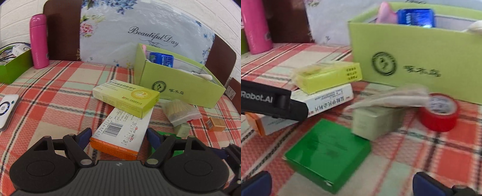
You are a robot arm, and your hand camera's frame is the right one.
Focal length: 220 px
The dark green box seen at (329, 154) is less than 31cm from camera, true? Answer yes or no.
Yes.
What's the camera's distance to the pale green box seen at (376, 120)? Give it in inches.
7.5in from the camera.
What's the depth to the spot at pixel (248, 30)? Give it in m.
Roughly 0.499m.
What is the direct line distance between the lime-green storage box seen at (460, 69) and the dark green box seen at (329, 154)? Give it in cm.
About 17.6cm, straight-line.
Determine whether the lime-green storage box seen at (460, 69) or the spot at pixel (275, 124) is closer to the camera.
The spot at pixel (275, 124) is closer to the camera.
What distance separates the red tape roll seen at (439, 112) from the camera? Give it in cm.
I'd say 22.2cm.
